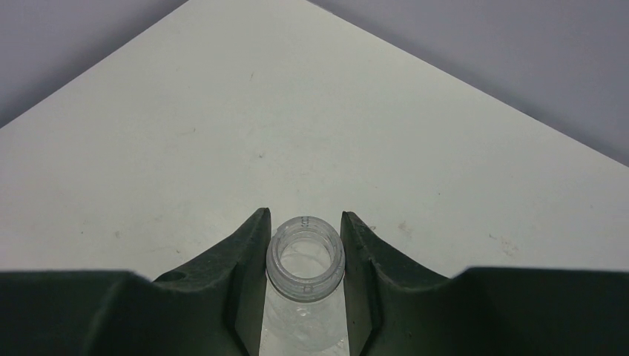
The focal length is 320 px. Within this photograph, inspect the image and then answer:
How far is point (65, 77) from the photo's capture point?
443 millimetres

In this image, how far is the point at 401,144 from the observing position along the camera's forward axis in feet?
1.384

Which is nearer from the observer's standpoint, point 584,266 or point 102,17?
point 584,266

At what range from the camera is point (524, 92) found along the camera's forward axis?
44.5 cm

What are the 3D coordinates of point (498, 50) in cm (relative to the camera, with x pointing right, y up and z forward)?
(24.7, 17.0, 42.4)

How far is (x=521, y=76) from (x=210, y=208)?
44.0 centimetres

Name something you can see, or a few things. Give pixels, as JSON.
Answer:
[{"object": "taller clear ribbed bottle", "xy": [305, 285]}]

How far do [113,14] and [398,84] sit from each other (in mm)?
420

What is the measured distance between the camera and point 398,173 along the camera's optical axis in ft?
1.319

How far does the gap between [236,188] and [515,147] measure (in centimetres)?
37.0

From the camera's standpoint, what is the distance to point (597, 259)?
364 mm

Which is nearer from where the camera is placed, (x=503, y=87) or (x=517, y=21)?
(x=517, y=21)

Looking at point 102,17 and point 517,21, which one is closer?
point 517,21

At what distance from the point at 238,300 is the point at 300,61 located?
17.69 inches

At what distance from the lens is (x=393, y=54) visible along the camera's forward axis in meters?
0.496

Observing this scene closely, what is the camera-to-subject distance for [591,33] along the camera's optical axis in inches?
13.82

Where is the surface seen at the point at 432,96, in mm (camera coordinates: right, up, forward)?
(172, 116, 461)

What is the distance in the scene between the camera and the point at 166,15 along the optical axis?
513 millimetres
